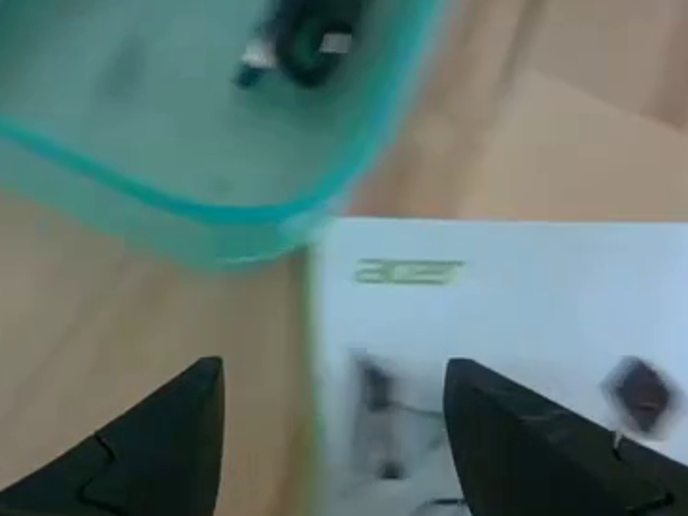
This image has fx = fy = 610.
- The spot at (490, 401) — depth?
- About 3.5 inches.
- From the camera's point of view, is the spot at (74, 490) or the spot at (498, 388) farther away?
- The spot at (498, 388).
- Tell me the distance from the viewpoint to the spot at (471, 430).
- About 3.7 inches.
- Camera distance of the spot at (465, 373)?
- About 4.0 inches.
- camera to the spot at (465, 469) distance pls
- About 3.8 inches.
